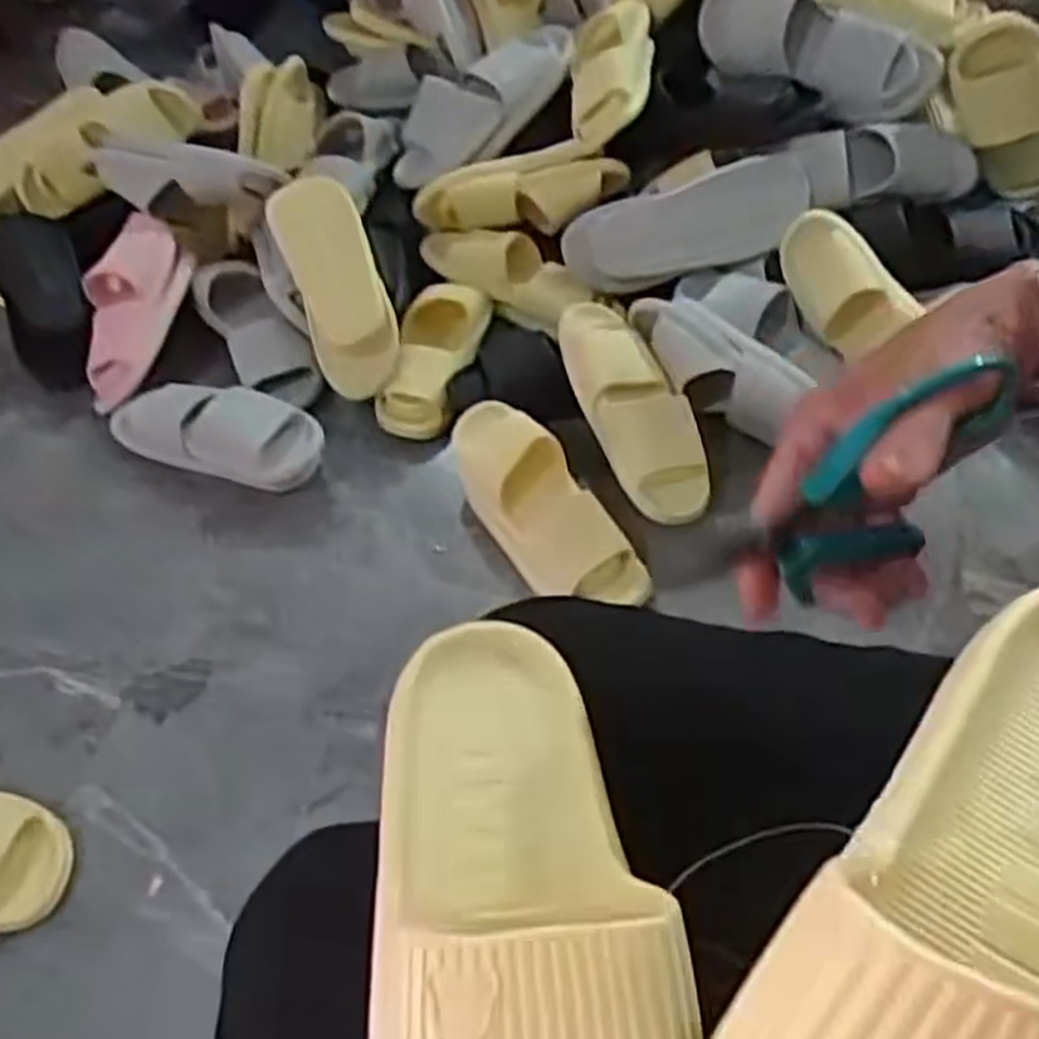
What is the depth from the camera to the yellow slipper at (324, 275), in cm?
117.3
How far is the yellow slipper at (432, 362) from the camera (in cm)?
118.2
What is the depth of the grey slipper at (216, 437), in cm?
112.9
